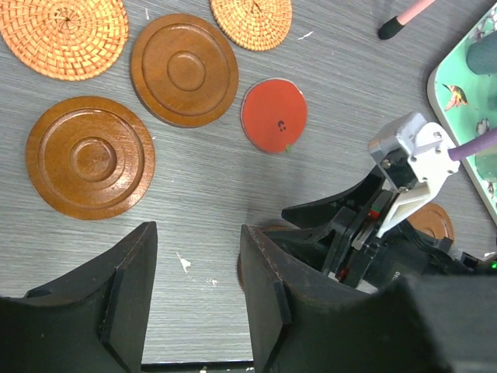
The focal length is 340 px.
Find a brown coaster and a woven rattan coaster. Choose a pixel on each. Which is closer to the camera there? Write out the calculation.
Brown coaster: at (183, 65), depth ≈ 32.8 cm
Woven rattan coaster: at (64, 35), depth ≈ 29.0 cm
Depths: 29.0 < 32.8
Answer: woven rattan coaster
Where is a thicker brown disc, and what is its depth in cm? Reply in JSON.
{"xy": [430, 219], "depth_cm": 45.3}
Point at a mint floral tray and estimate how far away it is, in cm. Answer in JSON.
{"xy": [465, 93], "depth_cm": 48.7}
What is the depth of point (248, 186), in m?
0.362
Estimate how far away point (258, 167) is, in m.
0.366
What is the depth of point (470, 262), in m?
0.231
